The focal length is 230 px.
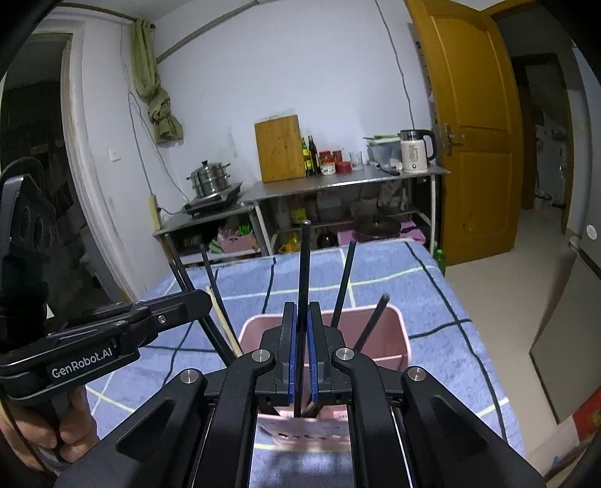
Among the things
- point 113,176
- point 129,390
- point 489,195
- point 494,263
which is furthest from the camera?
point 494,263

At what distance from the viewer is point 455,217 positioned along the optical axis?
1.242m

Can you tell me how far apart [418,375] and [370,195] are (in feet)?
5.216

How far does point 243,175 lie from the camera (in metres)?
1.601

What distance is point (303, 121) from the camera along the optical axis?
1388 millimetres

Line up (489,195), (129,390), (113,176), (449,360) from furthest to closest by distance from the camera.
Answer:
(489,195), (113,176), (129,390), (449,360)

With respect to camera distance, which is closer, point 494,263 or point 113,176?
point 113,176

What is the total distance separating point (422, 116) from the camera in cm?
127.1

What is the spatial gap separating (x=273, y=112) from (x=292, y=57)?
1.446ft

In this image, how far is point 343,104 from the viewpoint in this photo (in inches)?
51.32

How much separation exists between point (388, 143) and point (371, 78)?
53.7 centimetres

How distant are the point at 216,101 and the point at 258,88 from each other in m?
0.328

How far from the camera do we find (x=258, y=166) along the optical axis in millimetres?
1560

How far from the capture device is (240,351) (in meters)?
0.177

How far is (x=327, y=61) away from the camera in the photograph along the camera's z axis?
1.158m

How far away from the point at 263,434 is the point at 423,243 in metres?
1.336

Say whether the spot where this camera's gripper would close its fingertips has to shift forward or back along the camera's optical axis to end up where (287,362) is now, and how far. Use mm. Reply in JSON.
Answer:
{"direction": "back", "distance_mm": 54}

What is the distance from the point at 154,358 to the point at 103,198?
1.107 m

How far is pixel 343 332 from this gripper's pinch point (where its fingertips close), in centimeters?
10.2

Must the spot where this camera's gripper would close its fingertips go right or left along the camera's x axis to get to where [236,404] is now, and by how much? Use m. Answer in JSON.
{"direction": "left", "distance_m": 0.019}

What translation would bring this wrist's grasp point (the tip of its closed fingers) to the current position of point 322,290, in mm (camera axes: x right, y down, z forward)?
(47, 38, 328)

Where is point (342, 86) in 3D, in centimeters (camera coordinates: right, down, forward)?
(29.1, -112.1, 124.1)

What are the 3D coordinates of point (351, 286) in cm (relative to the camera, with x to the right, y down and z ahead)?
(10.5, 6.6, 44.9)

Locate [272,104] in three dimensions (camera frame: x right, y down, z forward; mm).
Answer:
(-176, -1013, 1345)

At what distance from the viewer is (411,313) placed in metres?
0.343

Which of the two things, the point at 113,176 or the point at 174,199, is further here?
the point at 174,199
